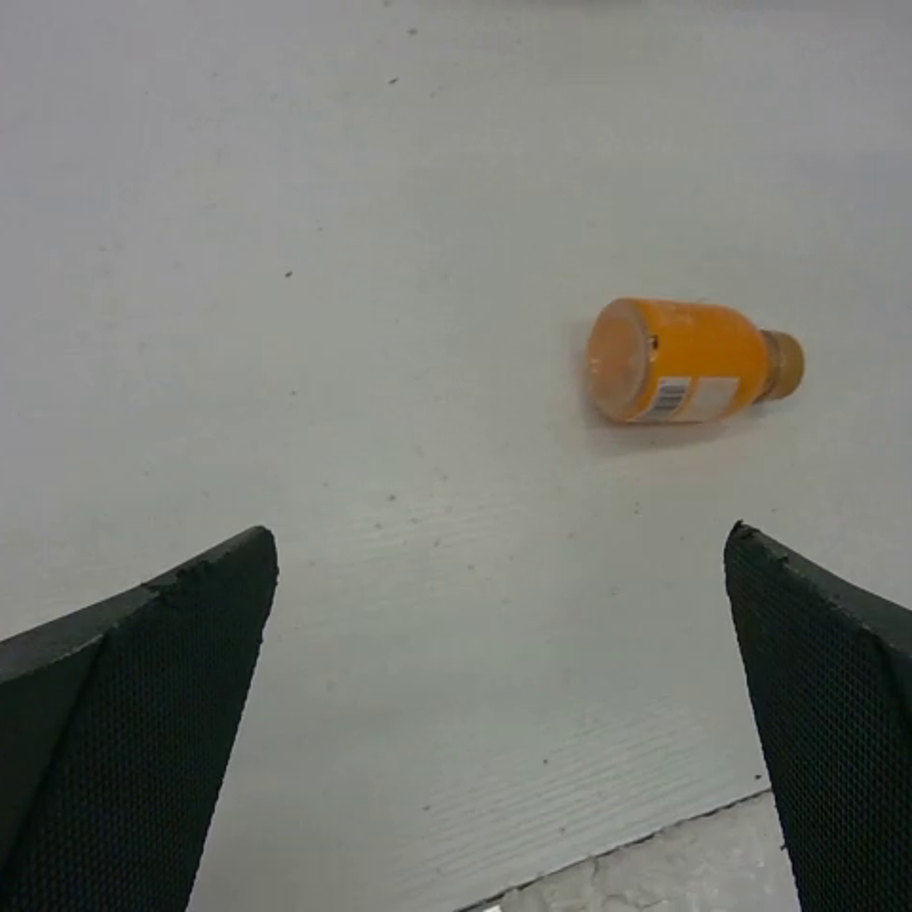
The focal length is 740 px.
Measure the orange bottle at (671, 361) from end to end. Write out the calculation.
True size: about 12.4 cm
Edges: (588, 361), (804, 361)
Size in pixels = 804 - 588 = 216 px
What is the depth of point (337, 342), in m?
0.39
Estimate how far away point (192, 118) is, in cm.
41.2
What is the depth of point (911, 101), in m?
0.58
